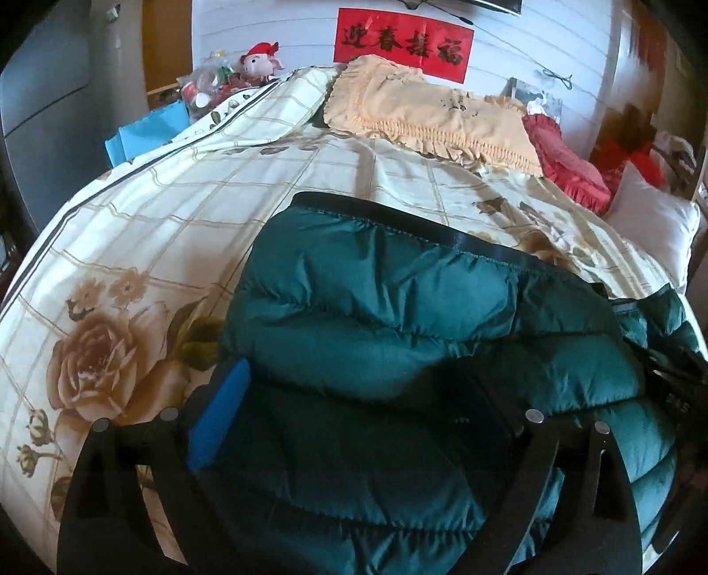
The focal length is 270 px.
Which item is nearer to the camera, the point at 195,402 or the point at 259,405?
the point at 195,402

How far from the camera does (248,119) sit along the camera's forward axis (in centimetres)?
56.6

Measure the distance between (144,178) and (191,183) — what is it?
90 millimetres

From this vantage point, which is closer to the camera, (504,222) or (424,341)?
(424,341)

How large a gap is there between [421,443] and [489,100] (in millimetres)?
1111

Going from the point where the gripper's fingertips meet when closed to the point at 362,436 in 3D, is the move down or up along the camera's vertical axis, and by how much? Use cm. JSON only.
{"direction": "down", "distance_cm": 2.1}

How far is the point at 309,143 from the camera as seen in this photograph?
47.9 centimetres

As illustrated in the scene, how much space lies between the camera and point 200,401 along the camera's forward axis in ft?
0.24

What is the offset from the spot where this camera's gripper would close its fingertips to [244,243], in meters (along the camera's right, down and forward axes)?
(-0.107, -0.081, 0.127)

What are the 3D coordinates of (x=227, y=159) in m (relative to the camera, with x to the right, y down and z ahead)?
(-0.216, -0.228, 0.406)

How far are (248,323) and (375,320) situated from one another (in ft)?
0.17

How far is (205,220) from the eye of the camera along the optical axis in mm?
282

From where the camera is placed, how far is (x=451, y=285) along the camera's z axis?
0.11 meters

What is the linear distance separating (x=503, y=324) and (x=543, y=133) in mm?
989

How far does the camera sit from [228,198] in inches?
12.43

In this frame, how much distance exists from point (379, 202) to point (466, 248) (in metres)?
0.21

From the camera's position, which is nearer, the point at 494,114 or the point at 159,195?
the point at 159,195

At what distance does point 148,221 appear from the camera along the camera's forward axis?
278 millimetres

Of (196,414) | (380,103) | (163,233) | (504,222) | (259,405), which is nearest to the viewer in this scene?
(196,414)

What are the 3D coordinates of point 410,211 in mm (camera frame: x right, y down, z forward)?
(73, -95, 315)

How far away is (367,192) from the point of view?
0.32 metres

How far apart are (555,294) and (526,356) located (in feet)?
0.12

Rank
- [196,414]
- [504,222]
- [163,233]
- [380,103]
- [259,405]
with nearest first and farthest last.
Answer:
[196,414], [259,405], [163,233], [504,222], [380,103]

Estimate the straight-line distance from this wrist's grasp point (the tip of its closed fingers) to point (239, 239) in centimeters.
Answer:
19.4

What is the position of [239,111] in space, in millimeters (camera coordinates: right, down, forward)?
(-289, -466, 558)

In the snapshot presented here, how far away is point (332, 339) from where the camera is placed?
0.10m

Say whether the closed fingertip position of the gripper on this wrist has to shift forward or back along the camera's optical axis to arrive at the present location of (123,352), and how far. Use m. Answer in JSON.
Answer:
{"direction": "forward", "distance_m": 0.034}
